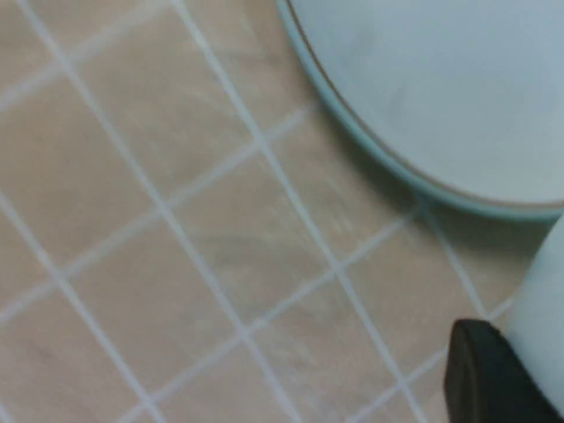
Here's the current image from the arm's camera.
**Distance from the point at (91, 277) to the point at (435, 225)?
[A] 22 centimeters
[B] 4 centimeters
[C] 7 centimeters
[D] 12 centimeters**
[D] 12 centimeters

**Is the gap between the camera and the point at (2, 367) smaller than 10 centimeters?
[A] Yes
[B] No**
[B] No

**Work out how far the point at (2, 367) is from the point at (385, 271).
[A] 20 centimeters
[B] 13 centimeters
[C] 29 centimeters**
[B] 13 centimeters

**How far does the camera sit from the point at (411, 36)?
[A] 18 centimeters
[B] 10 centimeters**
[A] 18 centimeters

